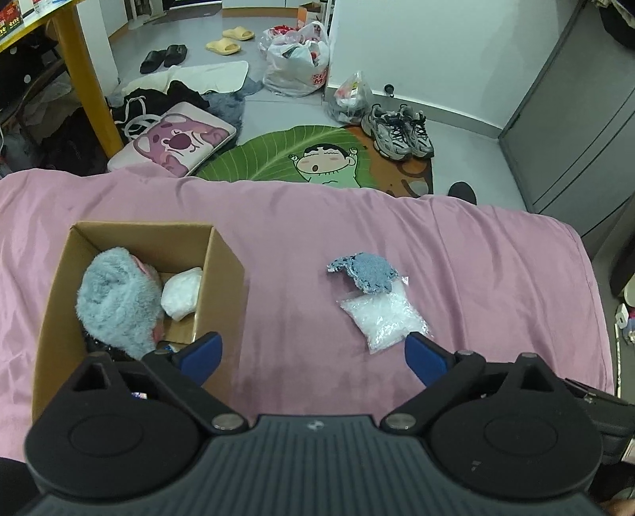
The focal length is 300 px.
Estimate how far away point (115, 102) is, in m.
0.89
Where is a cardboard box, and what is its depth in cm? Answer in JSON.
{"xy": [222, 254], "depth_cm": 20.8}
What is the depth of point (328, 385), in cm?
25.2
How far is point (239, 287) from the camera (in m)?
0.24
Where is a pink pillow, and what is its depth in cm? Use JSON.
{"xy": [174, 139], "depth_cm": 81.3}
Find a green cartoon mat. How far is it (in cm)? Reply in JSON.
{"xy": [317, 159], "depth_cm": 95.9}
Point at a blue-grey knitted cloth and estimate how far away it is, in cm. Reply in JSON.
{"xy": [365, 270], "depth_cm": 27.1}
